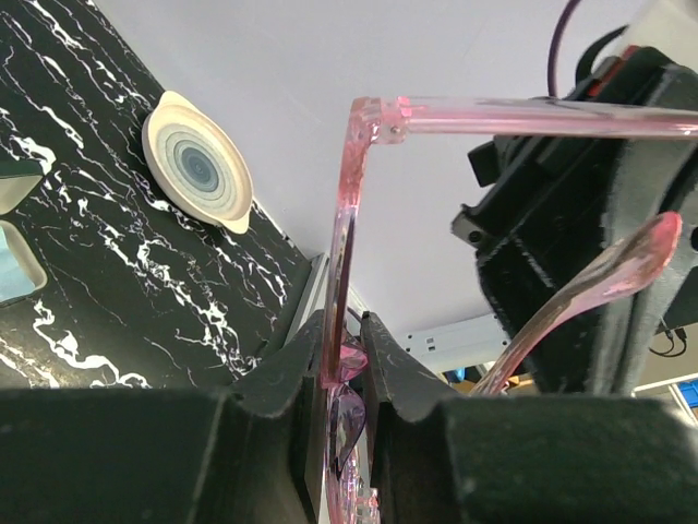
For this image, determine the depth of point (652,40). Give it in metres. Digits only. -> 0.153
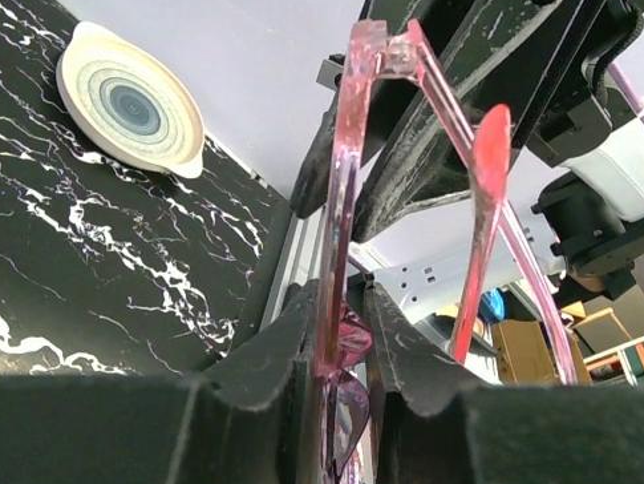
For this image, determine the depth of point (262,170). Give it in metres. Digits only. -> 0.866
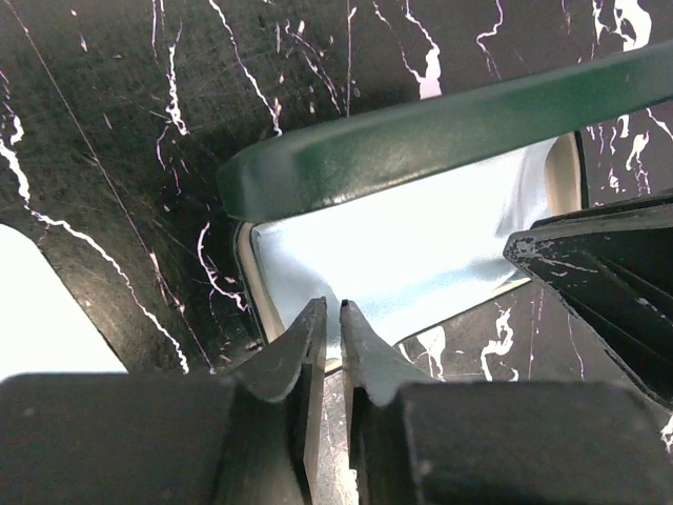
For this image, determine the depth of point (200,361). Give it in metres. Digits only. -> 0.150
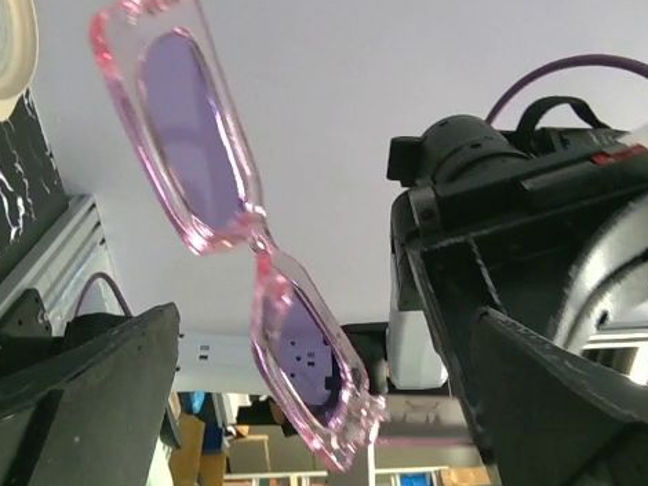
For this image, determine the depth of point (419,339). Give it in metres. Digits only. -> 0.461
